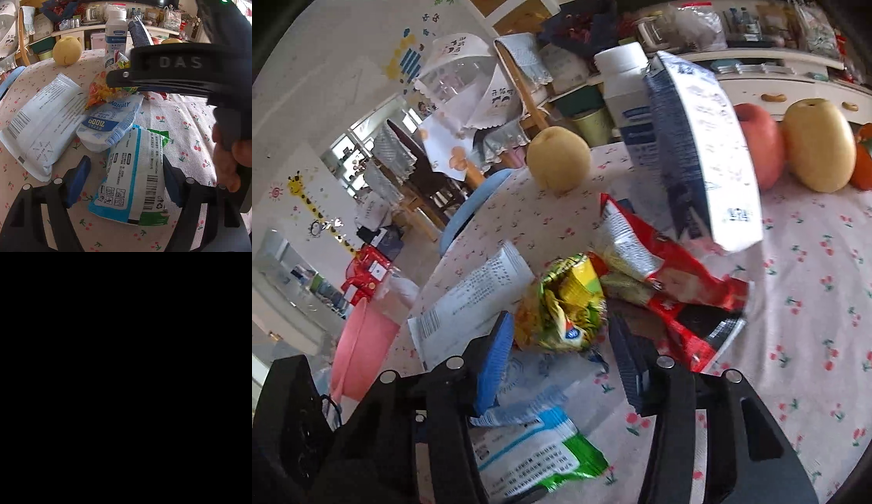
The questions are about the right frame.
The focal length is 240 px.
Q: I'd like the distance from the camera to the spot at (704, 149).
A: 4.0 inches.
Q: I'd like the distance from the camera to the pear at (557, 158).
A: 9.9 inches.
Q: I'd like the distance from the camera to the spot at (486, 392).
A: 2.7 inches.
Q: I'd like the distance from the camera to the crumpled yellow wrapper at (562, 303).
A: 4.2 inches.
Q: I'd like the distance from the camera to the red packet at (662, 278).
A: 4.4 inches.
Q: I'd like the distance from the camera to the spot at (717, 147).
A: 4.1 inches.
